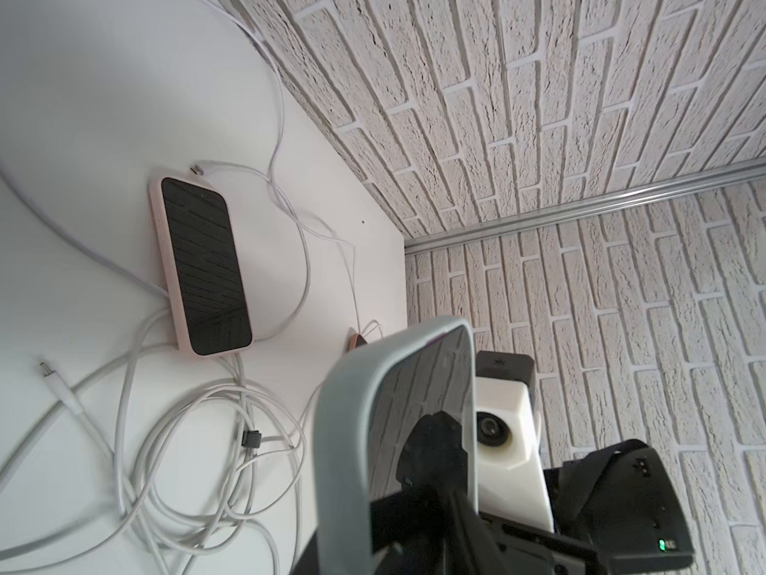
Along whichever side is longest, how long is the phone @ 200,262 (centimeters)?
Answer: 15.4
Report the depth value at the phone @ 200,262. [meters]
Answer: 0.313
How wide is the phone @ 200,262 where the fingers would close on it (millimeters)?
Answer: 66
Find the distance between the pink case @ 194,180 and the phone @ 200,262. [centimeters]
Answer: 7.9
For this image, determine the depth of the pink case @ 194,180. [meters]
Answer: 0.331
